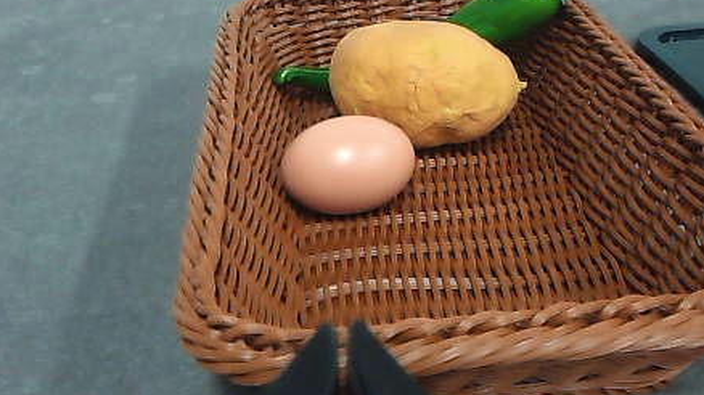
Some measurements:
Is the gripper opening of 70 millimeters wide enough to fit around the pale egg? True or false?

True

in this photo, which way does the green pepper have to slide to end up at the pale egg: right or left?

left

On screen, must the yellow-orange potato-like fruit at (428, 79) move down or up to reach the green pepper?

up

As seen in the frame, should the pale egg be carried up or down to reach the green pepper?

up

